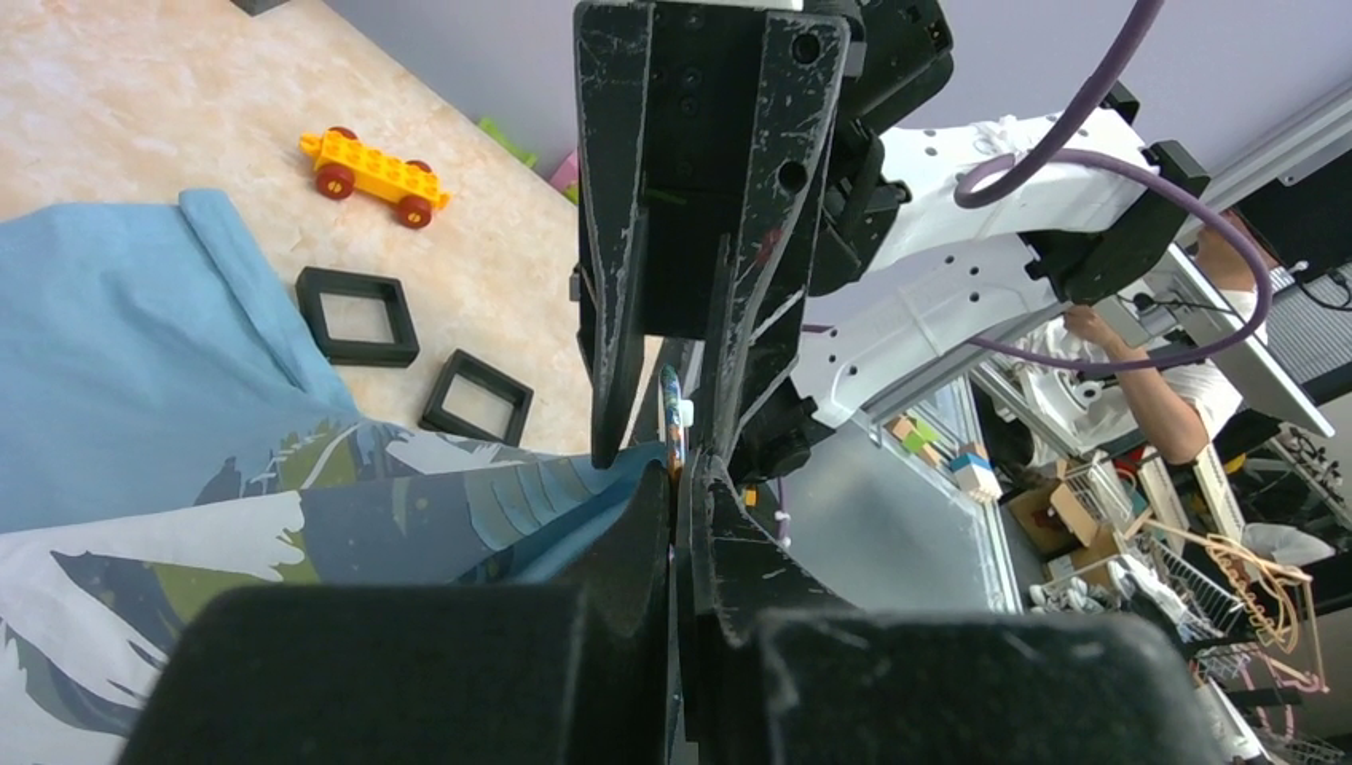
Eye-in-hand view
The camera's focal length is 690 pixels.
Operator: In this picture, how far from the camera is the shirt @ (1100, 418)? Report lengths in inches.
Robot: 55.4 in.
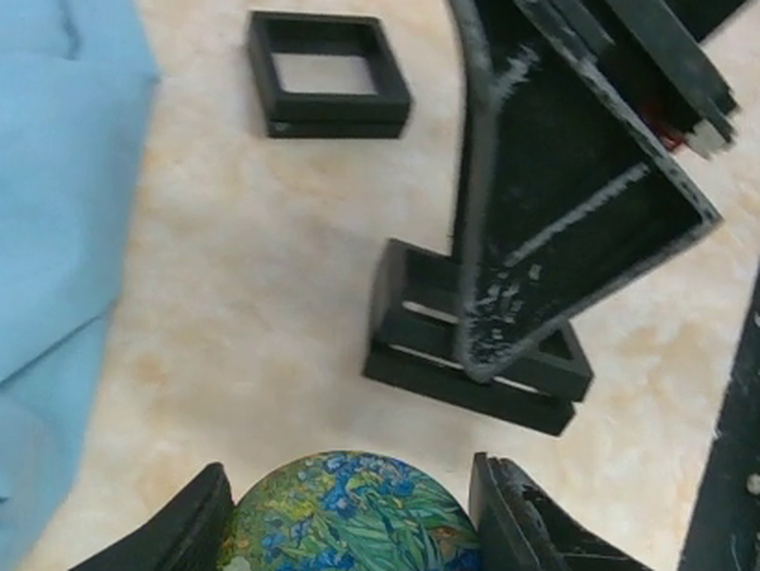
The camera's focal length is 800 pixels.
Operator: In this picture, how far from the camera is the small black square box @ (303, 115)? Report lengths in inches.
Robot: 14.6 in.
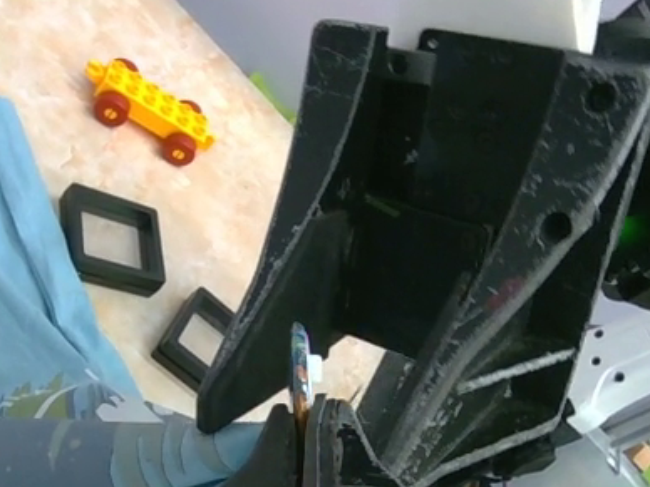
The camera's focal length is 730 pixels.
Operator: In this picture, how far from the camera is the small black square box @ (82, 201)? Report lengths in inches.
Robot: 20.4 in.
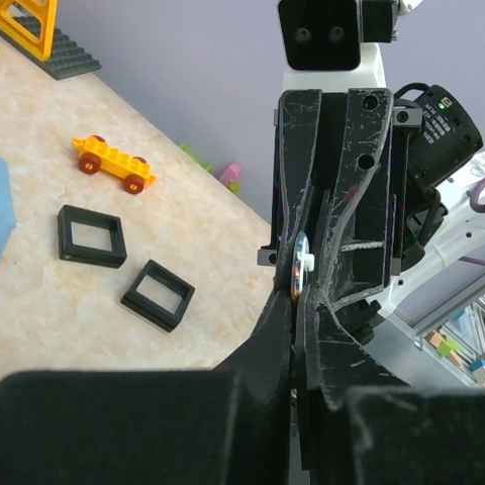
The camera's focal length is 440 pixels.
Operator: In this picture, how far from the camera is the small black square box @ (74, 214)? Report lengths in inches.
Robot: 20.5 in.
